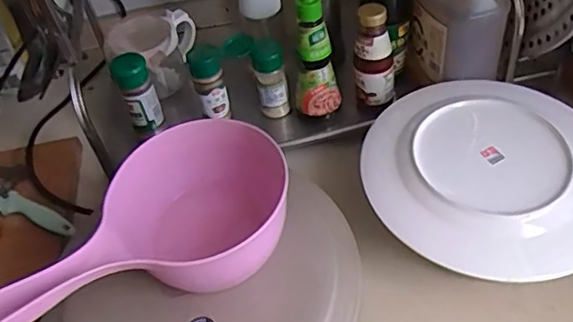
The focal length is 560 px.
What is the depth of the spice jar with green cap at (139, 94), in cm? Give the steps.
Edges: (122, 53), (154, 133)
Physical span: about 10.4 cm
Apparent span = sqrt((154 - 122)^2 + (133 - 53)^2) = 86 px
Depth = focal length * physical span / apparent span = 560 * 10.4 / 86 = 67.7 cm
